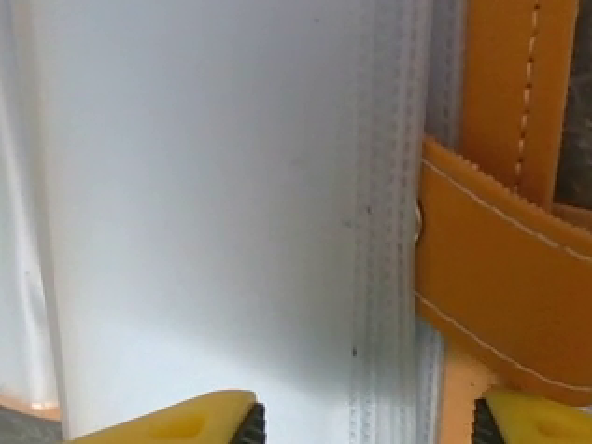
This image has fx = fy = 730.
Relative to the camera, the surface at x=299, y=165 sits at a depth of 89 mm.
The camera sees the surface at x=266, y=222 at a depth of 95 mm.
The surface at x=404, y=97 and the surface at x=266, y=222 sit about 25 mm from each other.
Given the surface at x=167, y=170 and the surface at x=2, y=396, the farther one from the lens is the surface at x=2, y=396.
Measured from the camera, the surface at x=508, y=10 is 78 mm away.
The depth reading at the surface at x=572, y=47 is 77 mm.
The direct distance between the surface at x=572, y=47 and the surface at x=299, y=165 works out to 35 mm.
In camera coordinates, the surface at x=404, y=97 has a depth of 81 mm.
